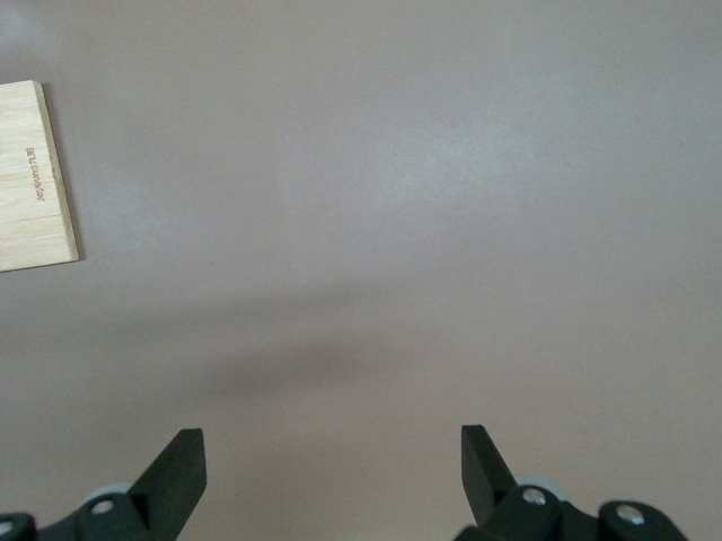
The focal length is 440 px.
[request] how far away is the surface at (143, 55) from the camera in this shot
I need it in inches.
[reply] From the lens, the surface at (143, 55) is about 22.4 inches away.
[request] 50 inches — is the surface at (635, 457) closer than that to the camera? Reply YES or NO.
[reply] YES
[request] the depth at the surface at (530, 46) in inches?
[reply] From where the picture was taken, the surface at (530, 46) is about 21.6 inches away.
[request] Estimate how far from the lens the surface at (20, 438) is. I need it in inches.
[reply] The surface at (20, 438) is at a depth of 25.3 inches.
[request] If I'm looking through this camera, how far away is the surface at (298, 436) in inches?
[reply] From the viewpoint of this photo, the surface at (298, 436) is 24.6 inches away.
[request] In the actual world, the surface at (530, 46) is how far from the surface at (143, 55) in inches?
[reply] The estimated distance from the surface at (143, 55) to the surface at (530, 46) is 19.7 inches.
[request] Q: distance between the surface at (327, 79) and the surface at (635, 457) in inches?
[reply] The 3D distance between the surface at (327, 79) and the surface at (635, 457) comes to 26.4 inches.
